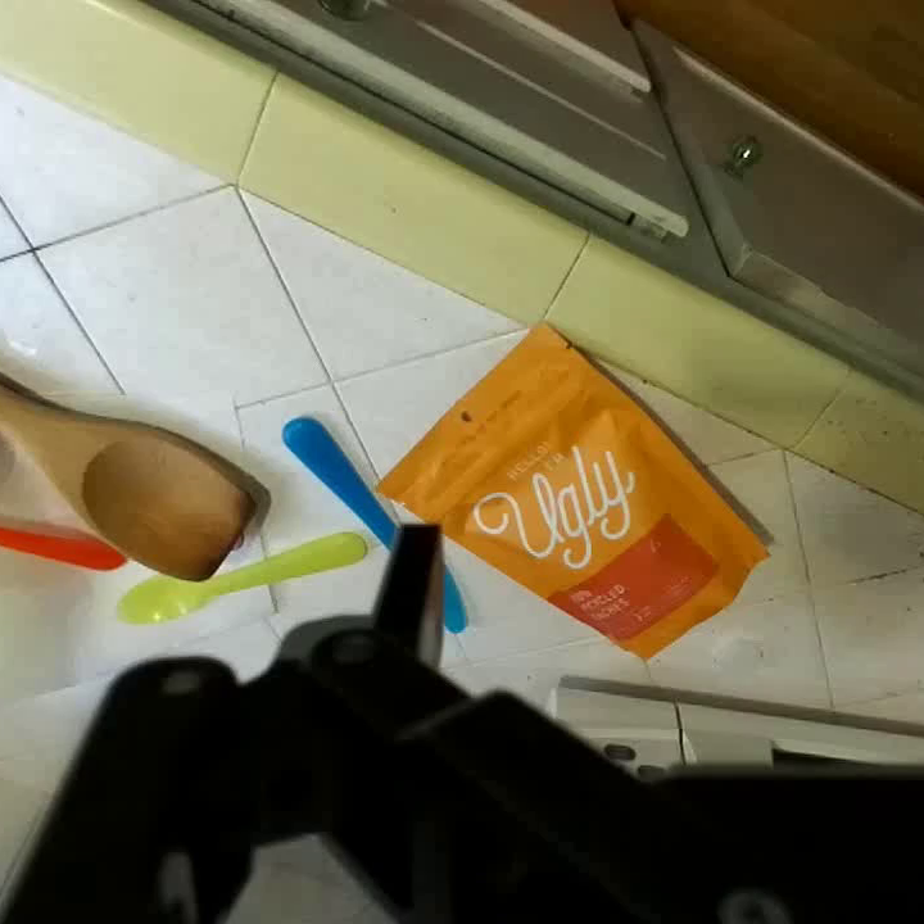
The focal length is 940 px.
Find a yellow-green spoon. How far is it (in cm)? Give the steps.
Location: (162, 598)
Endpoints: (120, 609), (366, 550)
Span in pixels = sqrt((366 - 120)^2 + (609 - 550)^2) = 253 px
Actual span: about 15.5 cm
Distance from the camera = focal length * actual span / span in pixels = 940 * 15.5 / 253 = 57.6 cm
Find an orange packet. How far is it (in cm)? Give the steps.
Location: (549, 476)
Endpoints: (458, 403), (702, 619)
Span in pixels = sqrt((702 - 458)^2 + (619 - 403)^2) = 326 px
Actual span: about 17.9 cm
Distance from the camera = focal length * actual span / span in pixels = 940 * 17.9 / 326 = 51.6 cm
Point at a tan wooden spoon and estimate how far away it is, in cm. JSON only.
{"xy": [162, 498], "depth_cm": 50.5}
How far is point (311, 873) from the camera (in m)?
0.744
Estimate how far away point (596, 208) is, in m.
0.509
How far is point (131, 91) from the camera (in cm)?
40.5
